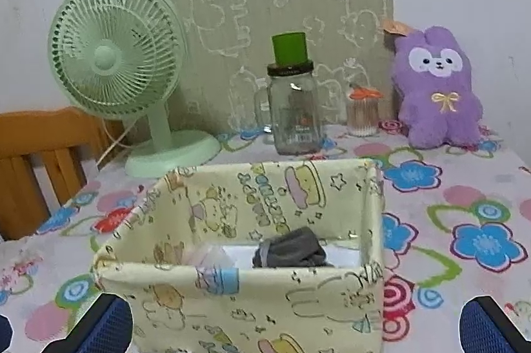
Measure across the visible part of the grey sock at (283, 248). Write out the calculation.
True size ~ 5.5 cm
Endpoints: (257, 248), (322, 248)
Apparent size = 322 - 257 = 65 px
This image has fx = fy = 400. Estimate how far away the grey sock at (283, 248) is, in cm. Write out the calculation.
Depth = focal length * true size / apparent size = 400 * 5.5 / 65 = 33.8 cm
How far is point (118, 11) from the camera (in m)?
0.456
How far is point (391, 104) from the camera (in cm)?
71.6
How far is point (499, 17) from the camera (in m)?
0.617
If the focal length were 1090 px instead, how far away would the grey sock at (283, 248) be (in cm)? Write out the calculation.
Depth = focal length * true size / apparent size = 1090 * 5.5 / 65 = 92.2 cm
